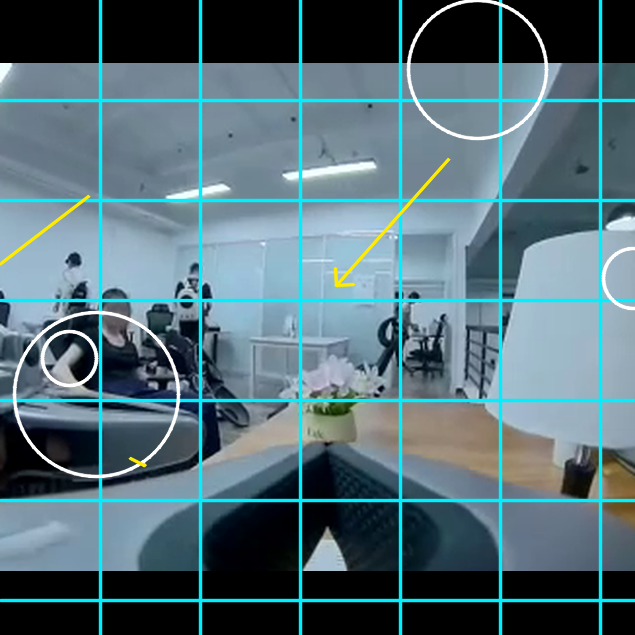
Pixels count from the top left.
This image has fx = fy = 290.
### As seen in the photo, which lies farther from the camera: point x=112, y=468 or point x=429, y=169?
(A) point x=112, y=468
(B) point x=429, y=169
B

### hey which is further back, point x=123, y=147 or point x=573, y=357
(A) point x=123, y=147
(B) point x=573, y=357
A

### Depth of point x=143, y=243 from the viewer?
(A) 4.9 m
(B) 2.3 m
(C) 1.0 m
A

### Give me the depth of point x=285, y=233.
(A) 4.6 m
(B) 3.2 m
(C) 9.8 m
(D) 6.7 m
A

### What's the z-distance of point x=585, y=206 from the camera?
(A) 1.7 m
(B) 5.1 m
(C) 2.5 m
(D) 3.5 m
D

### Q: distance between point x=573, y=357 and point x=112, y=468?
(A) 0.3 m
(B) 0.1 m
A

